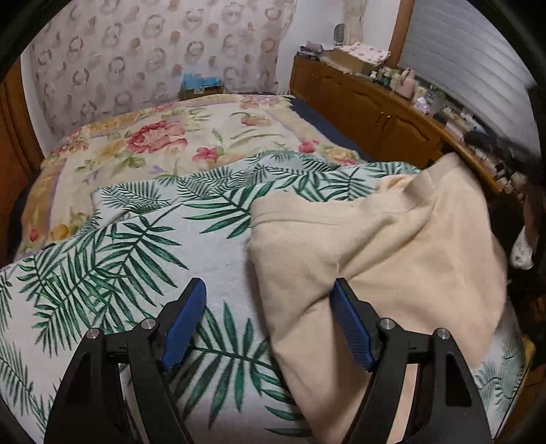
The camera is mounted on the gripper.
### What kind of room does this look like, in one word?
bedroom

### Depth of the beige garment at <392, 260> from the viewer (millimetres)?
126

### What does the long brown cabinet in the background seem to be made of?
It seems to be made of wood.

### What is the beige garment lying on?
the leaf-patterned cloth

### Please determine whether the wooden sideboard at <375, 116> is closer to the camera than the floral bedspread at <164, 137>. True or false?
false

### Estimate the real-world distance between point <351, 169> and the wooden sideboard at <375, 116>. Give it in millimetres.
1234

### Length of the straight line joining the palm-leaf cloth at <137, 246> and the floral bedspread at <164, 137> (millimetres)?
752

